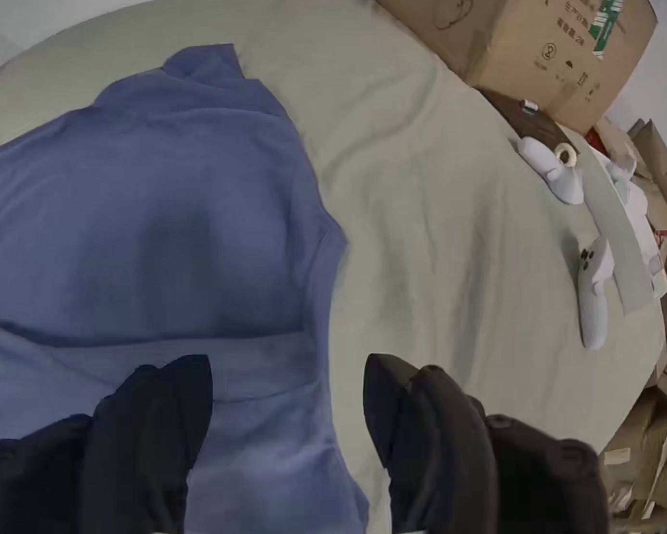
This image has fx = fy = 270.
(1) Which one is less deep in the scene, the surface at [226, 240] or the surface at [334, 448]? Format: JSON
Solution: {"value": "surface at [334, 448]"}
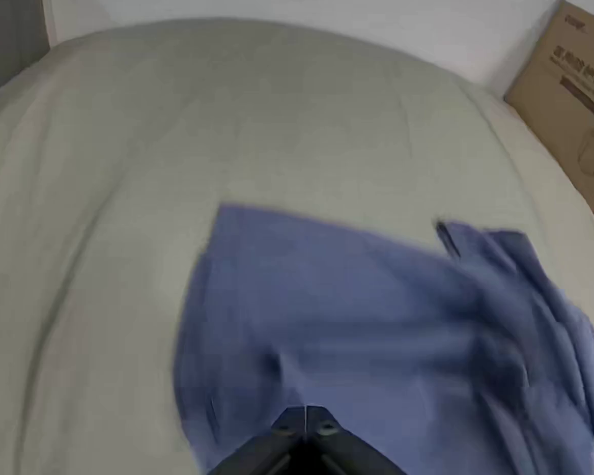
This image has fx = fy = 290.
(2) Which one is less deep in the scene, the surface at [326, 344] or the surface at [131, 140]? Format: JSON
Solution: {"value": "surface at [326, 344]"}
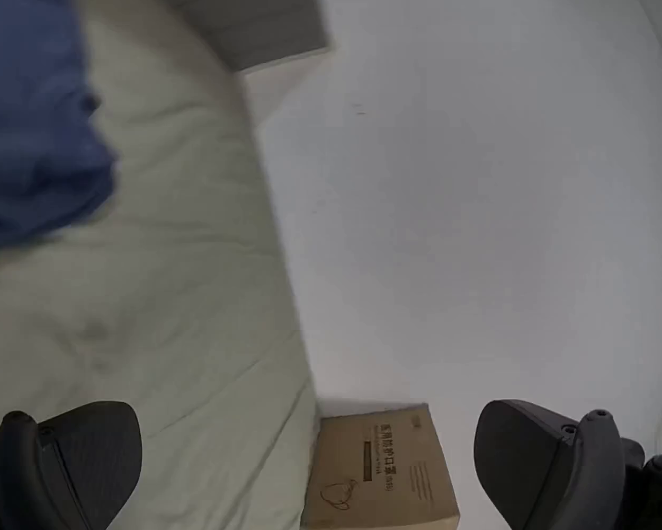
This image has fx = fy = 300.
(3) Which one is less deep in the scene, the surface at [142, 256] or the surface at [425, 255]? Format: JSON
Solution: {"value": "surface at [142, 256]"}
